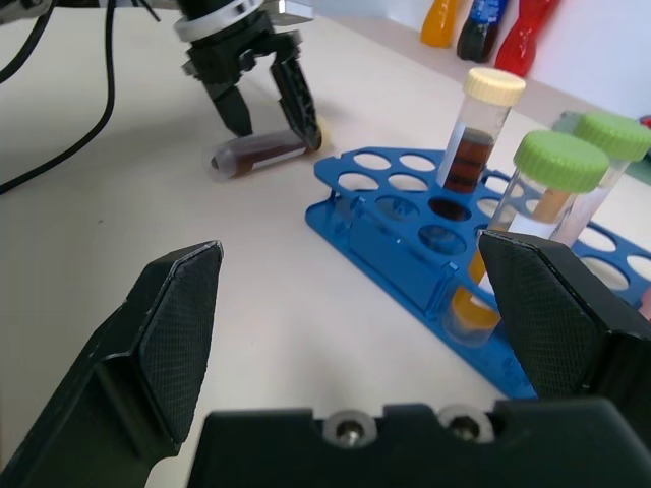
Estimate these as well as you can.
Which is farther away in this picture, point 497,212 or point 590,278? point 497,212
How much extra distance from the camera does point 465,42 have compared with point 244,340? about 544mm
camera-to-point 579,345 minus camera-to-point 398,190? about -197mm
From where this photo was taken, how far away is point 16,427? about 163mm
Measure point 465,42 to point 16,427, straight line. about 839mm
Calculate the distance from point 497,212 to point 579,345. about 136mm
